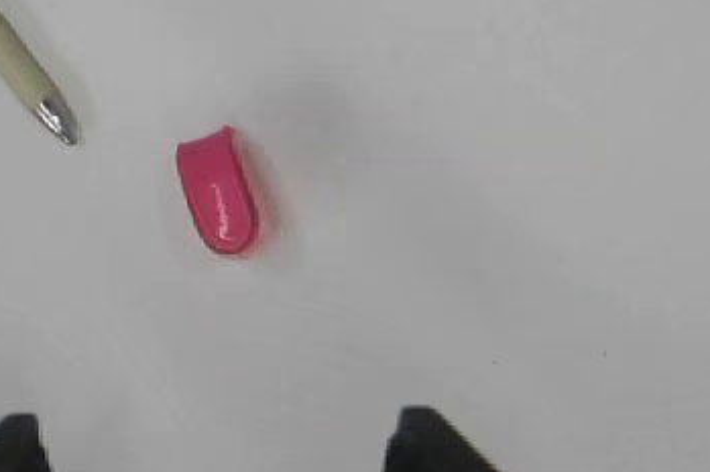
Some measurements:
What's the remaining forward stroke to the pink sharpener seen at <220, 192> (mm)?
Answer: ~165 millimeters.
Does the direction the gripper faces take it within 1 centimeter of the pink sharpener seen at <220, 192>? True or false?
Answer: False.
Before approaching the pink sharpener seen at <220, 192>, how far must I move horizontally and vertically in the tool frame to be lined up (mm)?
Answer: Right: 6 millimeters, down: 35 millimeters.
